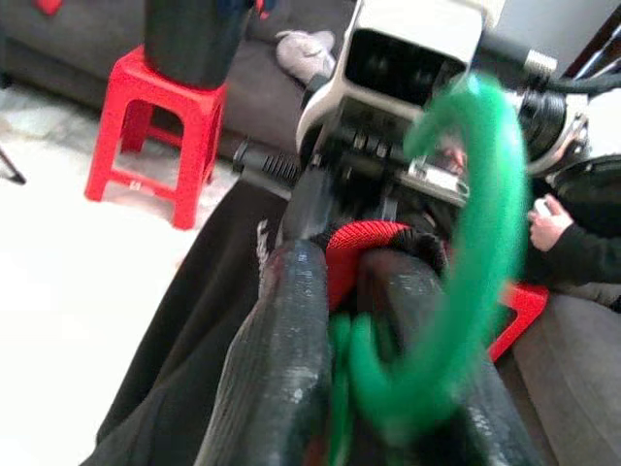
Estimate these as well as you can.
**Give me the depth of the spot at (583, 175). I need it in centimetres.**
Maybe 25.3 cm.

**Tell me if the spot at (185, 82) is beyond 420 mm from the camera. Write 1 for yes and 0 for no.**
1

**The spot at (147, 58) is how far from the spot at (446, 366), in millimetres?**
1136 mm or so.

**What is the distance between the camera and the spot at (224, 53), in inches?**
The spot at (224, 53) sits about 39.2 in away.

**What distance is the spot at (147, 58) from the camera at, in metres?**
0.997 m or so.

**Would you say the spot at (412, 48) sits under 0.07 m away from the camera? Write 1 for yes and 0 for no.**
0

